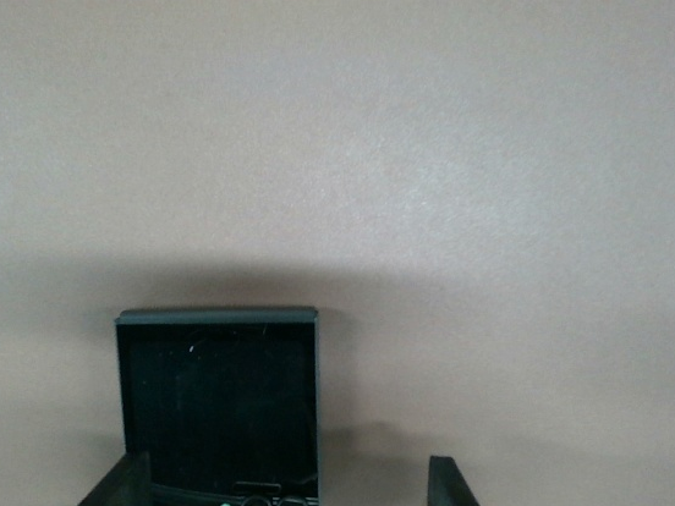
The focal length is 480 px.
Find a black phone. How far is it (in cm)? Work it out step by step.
Position in the image: (219, 383)
Edge pixels: (123, 421), (316, 419)
Size in the image = sqrt((316 - 123)^2 + (421 - 419)^2) = 193 px
Actual size ≈ 6.7 cm
Depth = focal length * actual size / size in the image = 480 * 6.7 / 193 = 16.7 cm
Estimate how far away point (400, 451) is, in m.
0.19
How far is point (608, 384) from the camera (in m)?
0.18
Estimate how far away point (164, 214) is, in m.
0.18
